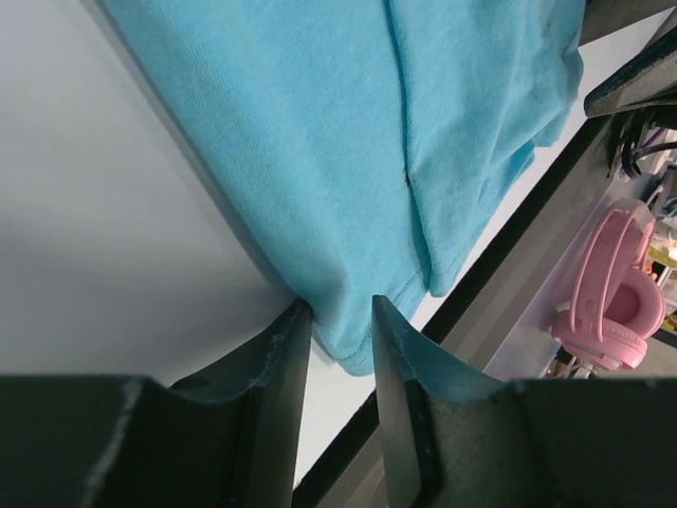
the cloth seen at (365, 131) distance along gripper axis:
3 centimeters
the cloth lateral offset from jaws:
right 1 centimeter
